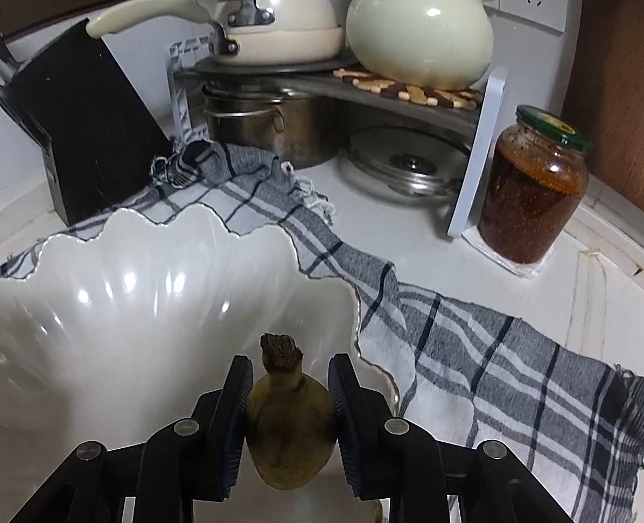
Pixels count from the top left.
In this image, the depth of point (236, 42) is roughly 0.305 metres.
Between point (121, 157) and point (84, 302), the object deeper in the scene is point (121, 157).
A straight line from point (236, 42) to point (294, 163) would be 0.166 metres long.
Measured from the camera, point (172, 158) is 0.371 metres away.
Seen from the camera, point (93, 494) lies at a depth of 0.042 metres.
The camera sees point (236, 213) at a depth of 0.327 metres.
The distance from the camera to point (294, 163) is 0.398 metres.
